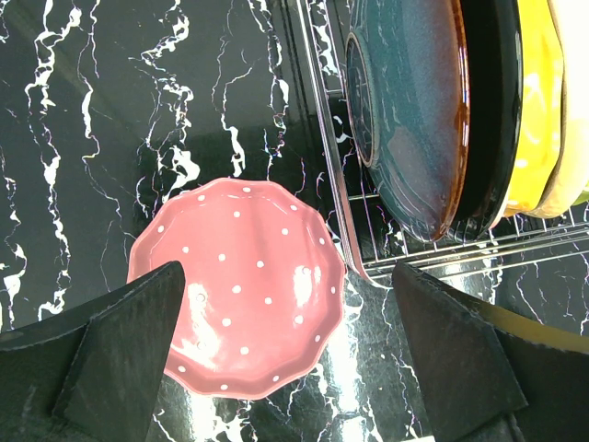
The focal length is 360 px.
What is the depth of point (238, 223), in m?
0.340
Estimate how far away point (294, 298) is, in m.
0.338
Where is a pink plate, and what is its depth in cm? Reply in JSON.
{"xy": [262, 308], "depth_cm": 33.4}
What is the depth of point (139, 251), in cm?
32.0
